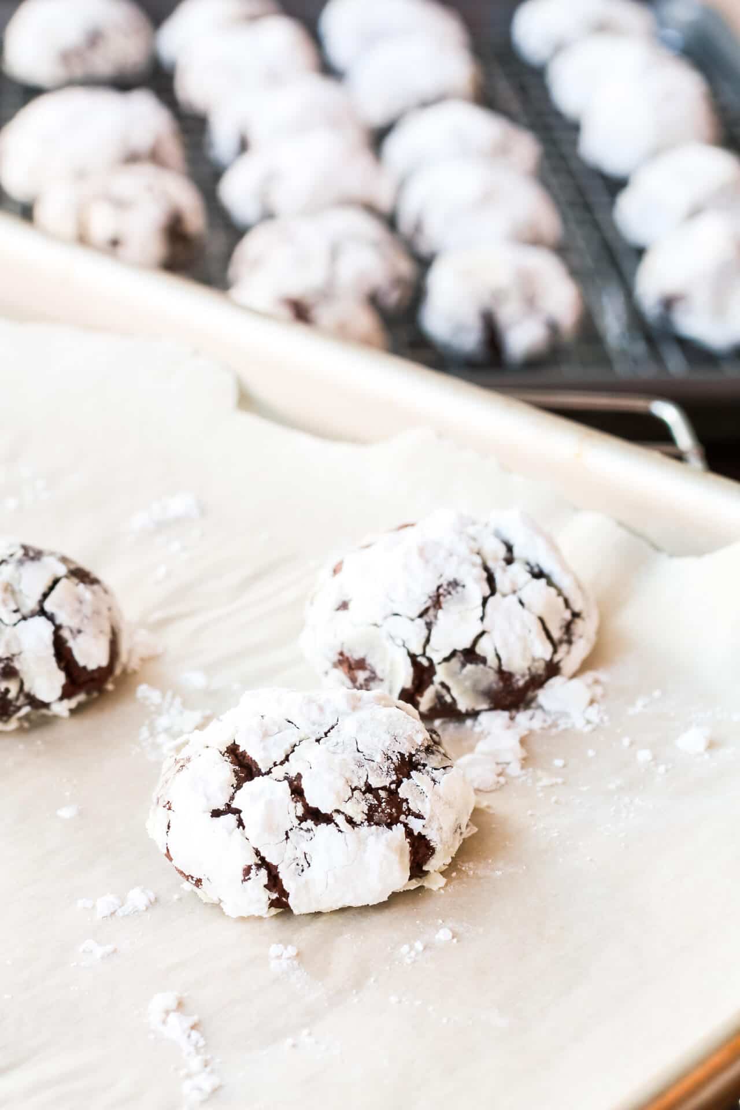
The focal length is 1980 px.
Q: Which one is closer to the lens, the chocolate crinkle cookie at column 310, row 803 or the metal handle, in this image? Answer in a sentence.
A: The chocolate crinkle cookie is closer.
Q: Tell me how long the chocolate crinkle cookie at column 310, row 803 is, end to end. A rough figure will do. Tell me briefly.
A: 5 centimeters, roughly.
